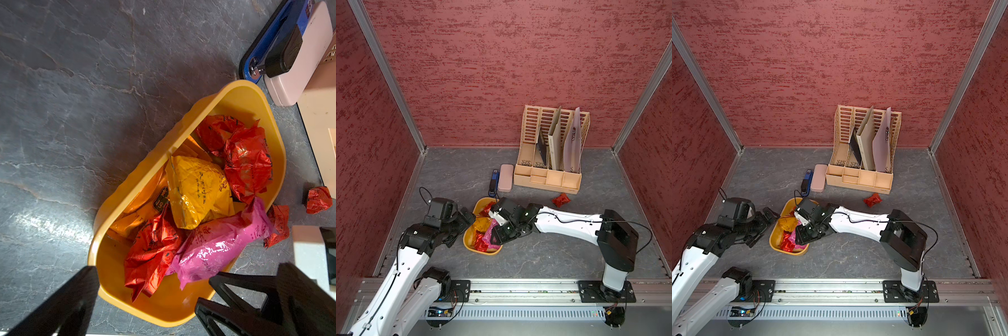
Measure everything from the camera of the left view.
<question>In end-effector terms, how much left/right and up/down until the tool tip points at the tray located at (240, 87)?</question>
<answer>Right: 0.055 meters, up: 0.068 meters</answer>
<question>If the hand keeps moving straight where it points, how far until the fingertips are level with the tray located at (240, 87)?</question>
<answer>0.147 meters</answer>
